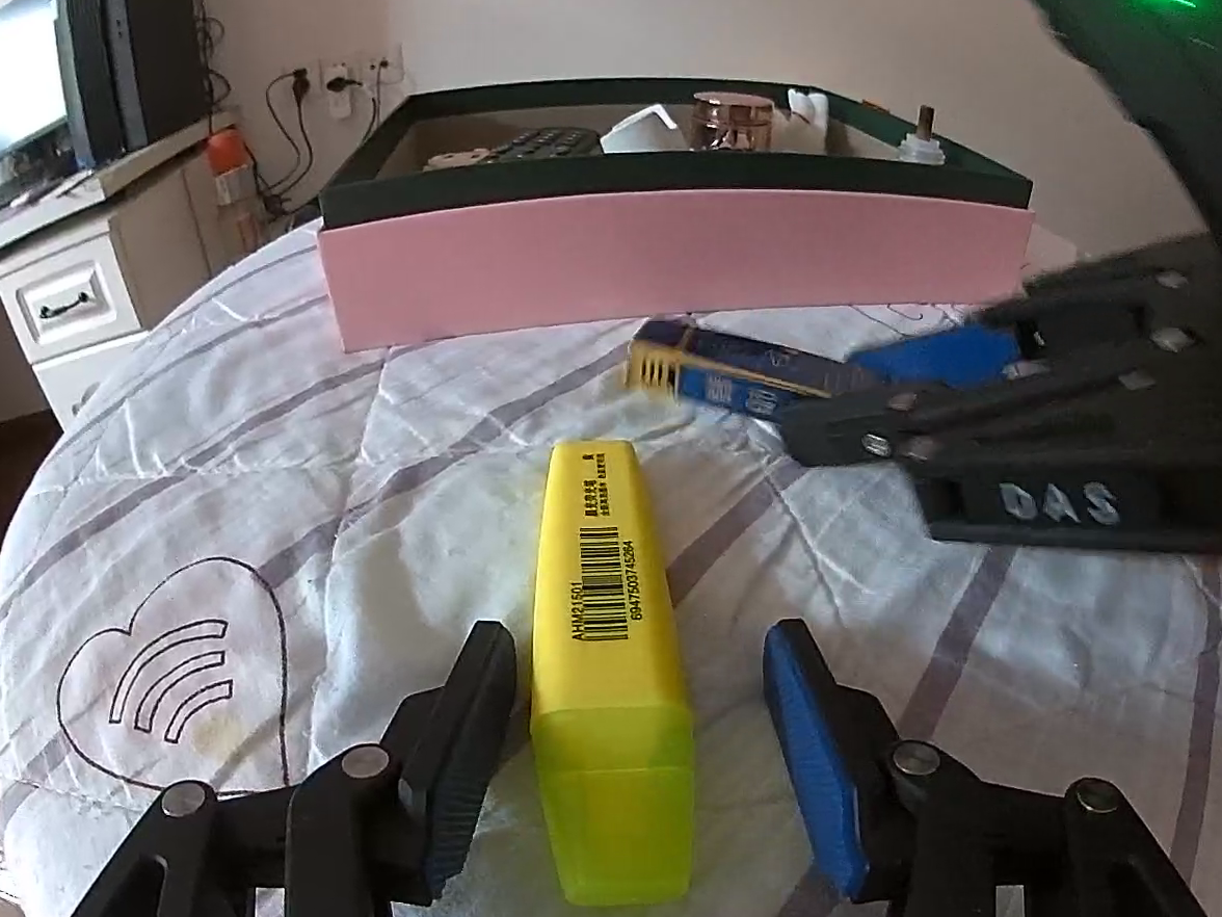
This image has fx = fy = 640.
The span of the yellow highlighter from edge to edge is 2.3 cm.
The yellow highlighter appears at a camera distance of 8.9 cm.
